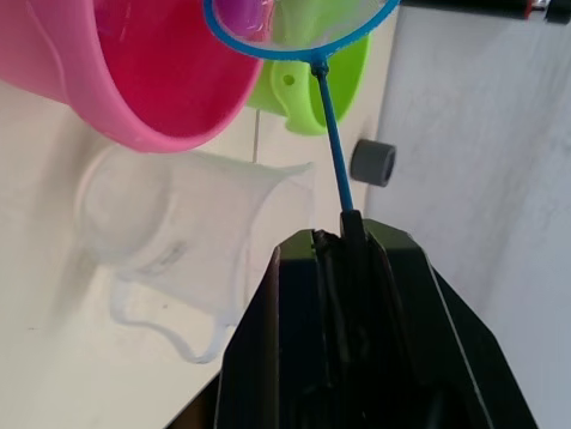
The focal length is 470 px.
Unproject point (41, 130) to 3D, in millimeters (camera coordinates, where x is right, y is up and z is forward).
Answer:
(-118, 41, 229)

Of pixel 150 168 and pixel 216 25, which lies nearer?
pixel 216 25

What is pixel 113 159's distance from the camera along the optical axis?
26.5 centimetres

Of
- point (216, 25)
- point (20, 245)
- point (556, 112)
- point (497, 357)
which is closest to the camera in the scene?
point (497, 357)

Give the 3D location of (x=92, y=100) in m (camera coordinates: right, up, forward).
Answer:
(-0.062, 0.037, 0.153)

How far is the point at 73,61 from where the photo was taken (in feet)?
0.470

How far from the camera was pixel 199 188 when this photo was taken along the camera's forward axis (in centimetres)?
25.3

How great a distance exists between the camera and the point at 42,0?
0.132 metres

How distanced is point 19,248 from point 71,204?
3.9 centimetres

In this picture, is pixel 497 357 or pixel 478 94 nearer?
pixel 497 357

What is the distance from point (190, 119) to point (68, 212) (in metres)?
0.113

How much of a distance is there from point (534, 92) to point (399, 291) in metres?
0.728

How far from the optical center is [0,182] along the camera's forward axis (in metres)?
0.218

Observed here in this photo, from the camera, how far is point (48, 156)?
0.238 m

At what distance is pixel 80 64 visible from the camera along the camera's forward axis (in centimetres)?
14.2

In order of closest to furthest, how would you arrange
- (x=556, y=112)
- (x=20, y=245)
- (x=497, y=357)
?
(x=497, y=357), (x=20, y=245), (x=556, y=112)

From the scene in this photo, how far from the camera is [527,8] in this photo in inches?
20.31

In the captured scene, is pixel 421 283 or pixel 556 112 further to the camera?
pixel 556 112

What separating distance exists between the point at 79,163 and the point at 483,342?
245 millimetres

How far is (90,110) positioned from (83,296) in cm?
16.6

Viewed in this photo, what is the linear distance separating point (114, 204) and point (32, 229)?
1.70 inches

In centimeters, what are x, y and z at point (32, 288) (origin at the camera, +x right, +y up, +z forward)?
(-13.6, -3.9, 25.3)

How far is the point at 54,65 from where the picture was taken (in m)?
0.153
